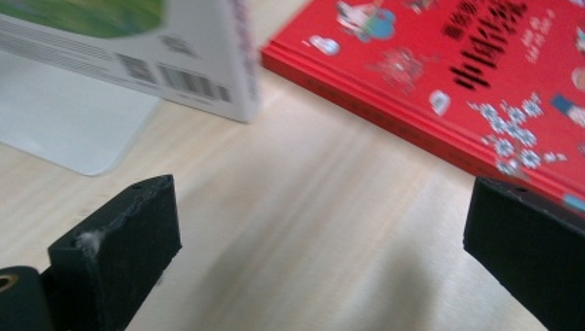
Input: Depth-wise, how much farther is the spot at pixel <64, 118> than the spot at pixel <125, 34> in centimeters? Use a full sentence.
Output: The depth of the spot at pixel <64, 118> exceeds that of the spot at pixel <125, 34> by 2.6 centimeters.
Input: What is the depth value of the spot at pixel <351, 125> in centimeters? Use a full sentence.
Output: The spot at pixel <351, 125> has a depth from the camera of 14.0 centimeters.
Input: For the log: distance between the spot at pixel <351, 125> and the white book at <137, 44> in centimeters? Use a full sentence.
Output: The straight-line distance between the spot at pixel <351, 125> and the white book at <137, 44> is 9.4 centimeters.
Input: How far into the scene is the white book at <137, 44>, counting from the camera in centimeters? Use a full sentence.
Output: The white book at <137, 44> has a depth from the camera of 11.9 centimeters.
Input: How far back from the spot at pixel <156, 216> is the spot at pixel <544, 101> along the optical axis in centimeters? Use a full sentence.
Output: From the viewpoint, the spot at pixel <544, 101> is farther than the spot at pixel <156, 216> by approximately 5.8 centimeters.
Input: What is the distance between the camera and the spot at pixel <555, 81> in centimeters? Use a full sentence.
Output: From the lens, the spot at pixel <555, 81> is about 13.8 centimeters away.
